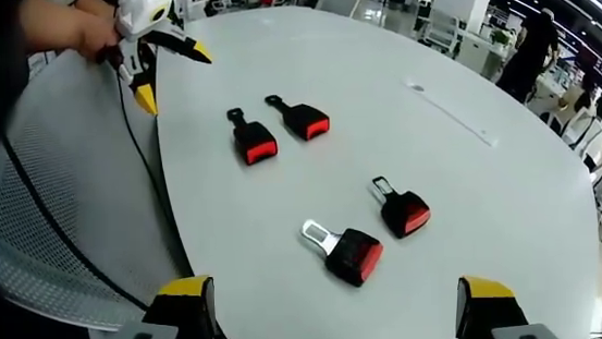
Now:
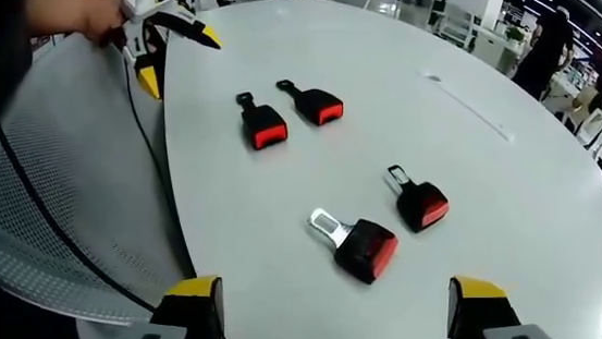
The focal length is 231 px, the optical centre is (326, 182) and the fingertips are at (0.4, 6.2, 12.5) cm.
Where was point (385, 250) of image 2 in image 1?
[371, 256]
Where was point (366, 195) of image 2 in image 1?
[352, 205]
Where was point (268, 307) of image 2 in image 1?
[267, 311]
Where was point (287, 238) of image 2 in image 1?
[280, 248]
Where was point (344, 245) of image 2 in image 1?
[334, 253]
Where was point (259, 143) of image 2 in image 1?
[251, 158]
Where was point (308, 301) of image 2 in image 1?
[303, 304]
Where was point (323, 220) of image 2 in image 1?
[314, 230]
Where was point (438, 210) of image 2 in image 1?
[420, 217]
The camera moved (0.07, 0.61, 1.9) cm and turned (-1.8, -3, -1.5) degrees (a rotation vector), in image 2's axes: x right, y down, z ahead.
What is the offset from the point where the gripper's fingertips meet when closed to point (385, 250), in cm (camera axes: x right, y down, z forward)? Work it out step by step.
Match in image 1: (371, 256)
Lens distortion: small
Without the rotation = (371, 256) rotated by (1.8, 3, 1.5) degrees = (381, 250)
Parallax in x = 381 − 385 = -4 px, too small to triangulate
Depth by eye ≈ 20.6 cm
Right of the camera ≈ 5.6 cm
Down from the camera ≈ 6.3 cm
From the fingertips = (right, down, depth) − fingertips = (5.6, 6.3, 20.6) − (0.4, 6.2, 12.5) = (5.2, 0.1, 8.1) cm
Between the fingers? no
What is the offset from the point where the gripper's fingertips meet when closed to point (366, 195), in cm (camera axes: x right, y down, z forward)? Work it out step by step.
Match in image 1: (352, 205)
Lens distortion: small
Without the rotation = (352, 205) rotated by (1.8, 3, 1.5) degrees = (364, 199)
Parallax in y = 199 − 195 = 4 px, too small to triangulate
Depth by eye ≈ 27.0 cm
Right of the camera = (x − centre x) × depth / focal length = (366 − 326) × 27.0 / 231 = 4.7 cm
Down from the camera = (y − centre y) × depth / focal length = (195 − 182) × 27.0 / 231 = 1.5 cm
From the fingertips = (right, down, depth) − fingertips = (4.7, 1.5, 27.0) − (0.4, 6.2, 12.5) = (4.3, -4.7, 14.5) cm
Between the fingers? no
